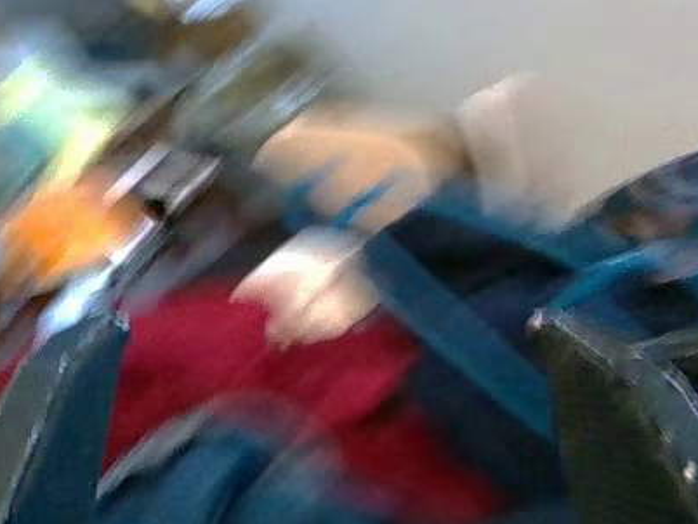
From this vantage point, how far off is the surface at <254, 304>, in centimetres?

43.1 cm, roughly.

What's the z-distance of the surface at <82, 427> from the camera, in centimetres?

8.7 cm.

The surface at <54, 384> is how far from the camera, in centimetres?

It's roughly 8.1 cm from the lens.

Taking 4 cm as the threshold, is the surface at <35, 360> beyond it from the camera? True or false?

True

